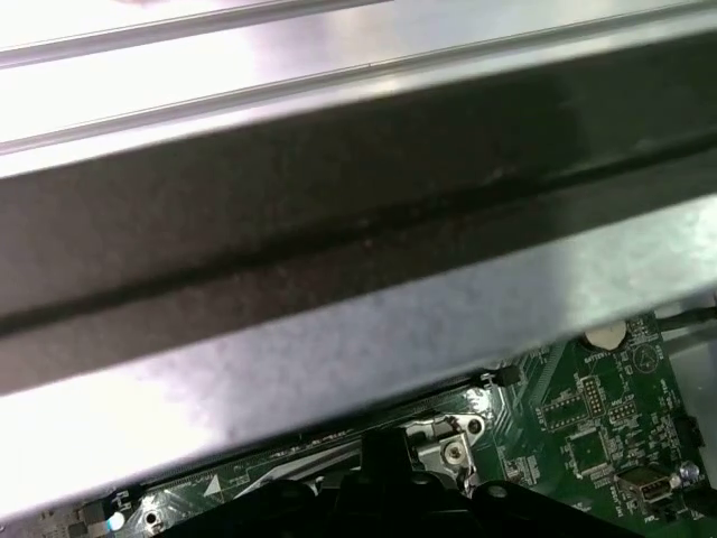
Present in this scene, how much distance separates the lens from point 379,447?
124 millimetres

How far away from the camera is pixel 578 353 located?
0.191m

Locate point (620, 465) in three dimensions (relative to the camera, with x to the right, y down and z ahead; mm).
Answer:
(112, 82, 188)

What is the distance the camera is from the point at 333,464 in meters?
0.169

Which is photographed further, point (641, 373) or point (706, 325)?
point (706, 325)

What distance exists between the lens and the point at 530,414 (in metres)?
0.184

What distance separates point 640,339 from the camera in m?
0.196

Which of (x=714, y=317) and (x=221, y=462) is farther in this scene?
(x=714, y=317)

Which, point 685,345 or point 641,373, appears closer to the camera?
point 641,373

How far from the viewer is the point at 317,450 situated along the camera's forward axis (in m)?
0.169

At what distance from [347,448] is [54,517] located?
10.7 centimetres

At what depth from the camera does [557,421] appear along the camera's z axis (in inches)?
7.32

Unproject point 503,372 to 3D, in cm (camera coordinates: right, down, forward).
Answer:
(5.5, 3.7, 16.7)

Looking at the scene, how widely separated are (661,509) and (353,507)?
0.166 meters

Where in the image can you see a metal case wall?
(336, 224)

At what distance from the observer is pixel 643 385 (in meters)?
0.193

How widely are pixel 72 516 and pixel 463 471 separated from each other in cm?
14.4

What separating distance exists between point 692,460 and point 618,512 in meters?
0.042
